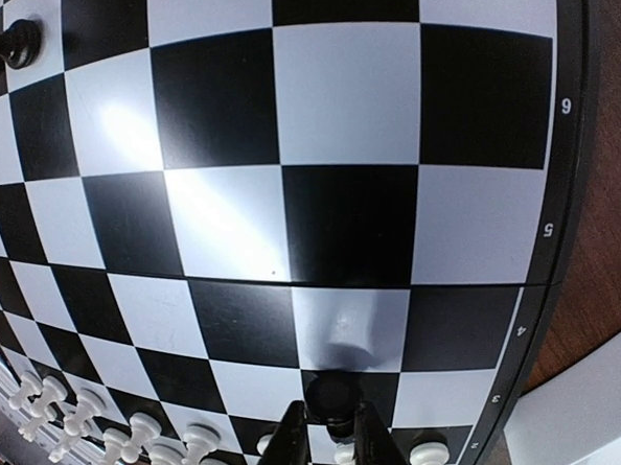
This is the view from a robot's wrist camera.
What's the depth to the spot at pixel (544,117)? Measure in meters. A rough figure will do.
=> Approx. 0.07 m
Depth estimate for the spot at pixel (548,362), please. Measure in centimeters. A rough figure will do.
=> Approx. 11 cm
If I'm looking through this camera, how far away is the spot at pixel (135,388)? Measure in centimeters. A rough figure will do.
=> Approx. 13 cm
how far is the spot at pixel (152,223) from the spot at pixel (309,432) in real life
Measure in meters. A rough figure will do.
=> Approx. 0.10 m
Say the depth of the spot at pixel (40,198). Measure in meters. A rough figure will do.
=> Approx. 0.10 m
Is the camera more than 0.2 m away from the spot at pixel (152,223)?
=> No
